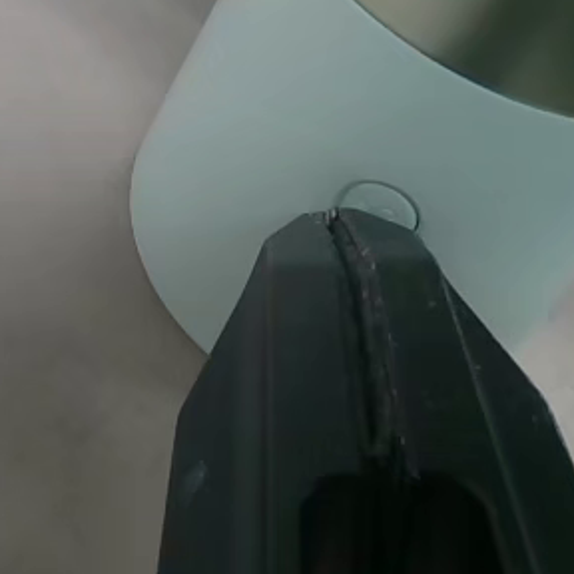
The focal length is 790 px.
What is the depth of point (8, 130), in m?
0.139
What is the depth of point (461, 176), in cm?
9.8
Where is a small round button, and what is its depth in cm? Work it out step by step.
Position in the image: (377, 204)
Opposite edges: (341, 190), (419, 212)
Size in pixels = sqrt((419 - 341)**2 + (212 - 190)**2) = 81 px
Physical size ~ 1.0 cm
Distance from the camera = focal length * physical size / size in pixels = 790 * 1.0 / 81 = 9.8 cm
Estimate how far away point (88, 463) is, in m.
0.106
